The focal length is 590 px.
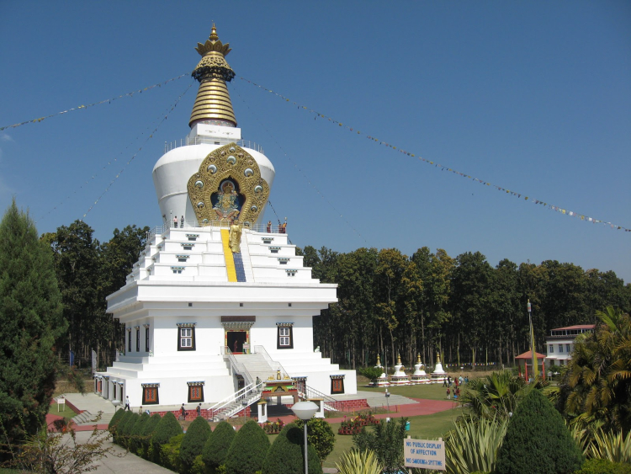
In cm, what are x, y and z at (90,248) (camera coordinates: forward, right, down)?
(4847, -1860, 97)

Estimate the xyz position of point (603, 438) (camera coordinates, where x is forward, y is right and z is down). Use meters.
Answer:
(10.91, 5.36, 3.74)

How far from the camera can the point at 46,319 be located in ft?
41.0

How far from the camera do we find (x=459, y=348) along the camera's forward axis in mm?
66625

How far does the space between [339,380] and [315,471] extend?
19139 mm

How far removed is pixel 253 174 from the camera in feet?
116

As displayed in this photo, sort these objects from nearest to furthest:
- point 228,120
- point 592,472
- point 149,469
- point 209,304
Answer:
point 592,472
point 149,469
point 209,304
point 228,120

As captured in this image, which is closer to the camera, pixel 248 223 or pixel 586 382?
pixel 586 382

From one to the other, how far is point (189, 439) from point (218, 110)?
27087 mm

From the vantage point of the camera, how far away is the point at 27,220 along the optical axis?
13156mm

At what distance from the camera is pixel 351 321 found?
59250 mm

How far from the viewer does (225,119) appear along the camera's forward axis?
38.0 meters

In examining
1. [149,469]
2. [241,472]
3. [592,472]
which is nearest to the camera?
[592,472]

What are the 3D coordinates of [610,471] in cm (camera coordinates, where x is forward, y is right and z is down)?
(913, 459, 364)

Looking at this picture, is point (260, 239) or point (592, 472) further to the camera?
point (260, 239)

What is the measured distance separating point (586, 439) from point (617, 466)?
99.3 inches

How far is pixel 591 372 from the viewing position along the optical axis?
1248cm

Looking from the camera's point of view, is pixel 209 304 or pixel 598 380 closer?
pixel 598 380

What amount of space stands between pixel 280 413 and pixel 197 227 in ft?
40.9

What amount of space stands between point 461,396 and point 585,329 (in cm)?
3548

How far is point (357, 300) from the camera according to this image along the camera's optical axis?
180 feet

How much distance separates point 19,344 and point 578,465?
35.2 ft

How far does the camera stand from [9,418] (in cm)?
1191
